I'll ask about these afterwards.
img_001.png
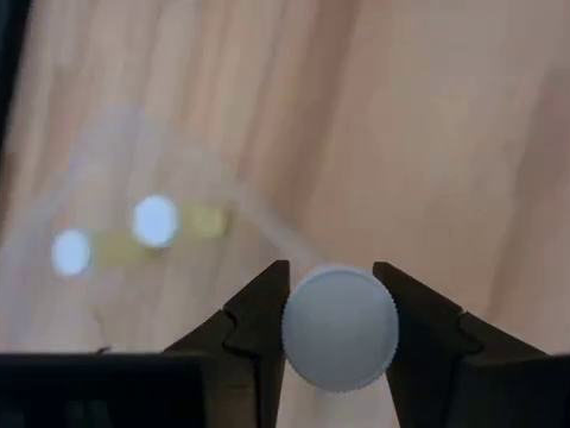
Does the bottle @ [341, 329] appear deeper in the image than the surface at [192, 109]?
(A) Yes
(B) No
(B)
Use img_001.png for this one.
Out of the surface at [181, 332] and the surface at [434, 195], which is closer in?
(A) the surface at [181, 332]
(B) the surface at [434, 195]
(B)
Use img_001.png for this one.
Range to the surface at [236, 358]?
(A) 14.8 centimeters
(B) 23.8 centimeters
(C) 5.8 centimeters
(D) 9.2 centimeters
(C)
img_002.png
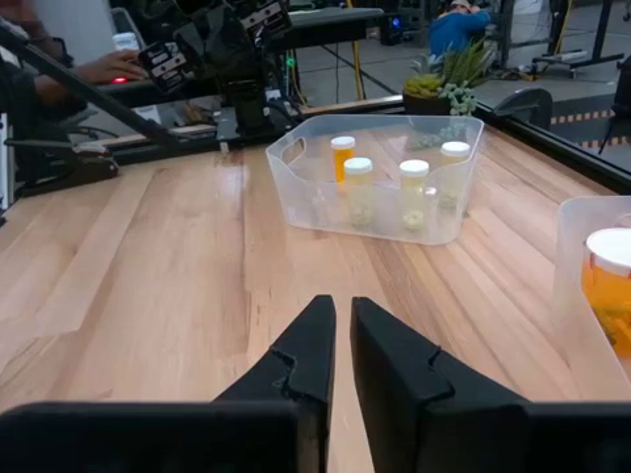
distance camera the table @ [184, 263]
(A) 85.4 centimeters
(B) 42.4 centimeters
(B)
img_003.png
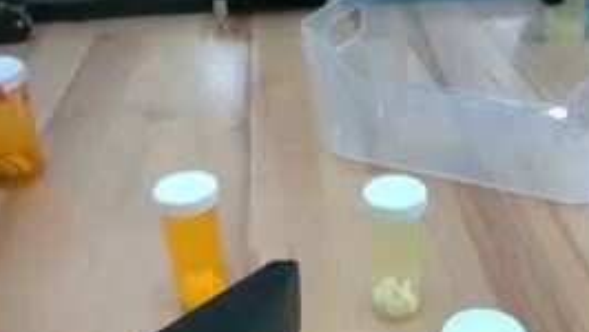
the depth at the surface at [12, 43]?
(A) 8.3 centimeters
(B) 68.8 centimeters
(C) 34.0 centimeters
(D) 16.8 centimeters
(B)
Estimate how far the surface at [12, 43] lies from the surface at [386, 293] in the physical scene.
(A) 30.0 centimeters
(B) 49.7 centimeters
(B)
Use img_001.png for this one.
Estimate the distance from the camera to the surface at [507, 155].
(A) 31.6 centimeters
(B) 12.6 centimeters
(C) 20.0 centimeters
(C)
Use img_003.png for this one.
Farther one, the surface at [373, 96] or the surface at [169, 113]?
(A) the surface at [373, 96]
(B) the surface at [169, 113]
(B)
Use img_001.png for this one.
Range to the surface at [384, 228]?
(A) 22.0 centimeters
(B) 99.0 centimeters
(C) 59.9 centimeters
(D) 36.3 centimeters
(A)
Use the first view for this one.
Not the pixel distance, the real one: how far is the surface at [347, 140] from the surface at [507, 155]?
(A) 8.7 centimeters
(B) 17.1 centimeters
(A)
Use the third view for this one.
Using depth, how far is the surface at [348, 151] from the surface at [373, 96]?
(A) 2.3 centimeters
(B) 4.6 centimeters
(B)
